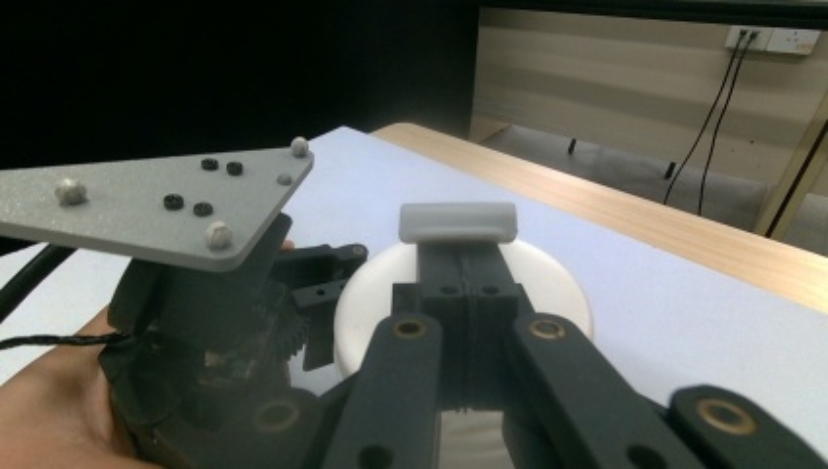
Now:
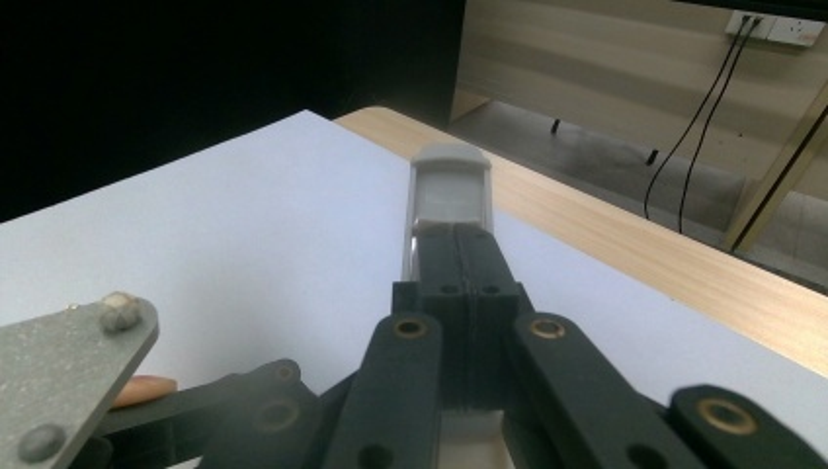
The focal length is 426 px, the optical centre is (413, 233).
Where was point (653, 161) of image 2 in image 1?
[670, 174]
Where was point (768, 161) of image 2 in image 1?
[782, 165]
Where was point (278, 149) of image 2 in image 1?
[322, 157]
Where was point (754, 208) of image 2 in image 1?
[774, 212]
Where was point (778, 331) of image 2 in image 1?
[747, 274]
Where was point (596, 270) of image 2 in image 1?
[589, 231]
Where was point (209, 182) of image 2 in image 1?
hidden
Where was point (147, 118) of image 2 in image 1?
[204, 145]
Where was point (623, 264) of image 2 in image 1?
[616, 232]
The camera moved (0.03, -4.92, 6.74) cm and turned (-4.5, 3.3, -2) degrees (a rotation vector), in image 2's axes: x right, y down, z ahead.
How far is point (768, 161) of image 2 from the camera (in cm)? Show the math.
In image 1: (782, 165)
Lens distortion: small
With the camera's turn undone = (782, 165) rotated by (4.5, -3.3, 2) degrees = (748, 146)
Shift in x = 748 - 768 = -20 px
Pixels from centre = 748 - 413 = 335 px
Depth = (focal length × move right - pixels from centre × move ahead) / shift = (426 × 0.03 - 335 × 6.74) / (-20) = (12.78 - 2257.9) / (-20) = -2245.12 / (-20) = 112.3 cm
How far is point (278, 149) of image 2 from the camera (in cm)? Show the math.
In image 1: (322, 157)
Lens distortion: small
With the camera's turn undone = (322, 157) rotated by (4.5, -3.3, 2) degrees = (298, 117)
Shift in y = 117 - 149 = -32 px
Pixels from centre = 117 - 233 = -116 px
Depth = (focal length × move down - pixels from centre × move ahead) / shift = (426 × (-4.92) - (-116) × 6.74) / (-32) = (-2095.92 - (-781.84)) / (-32) = -1314.08 / (-32) = 41.1 cm
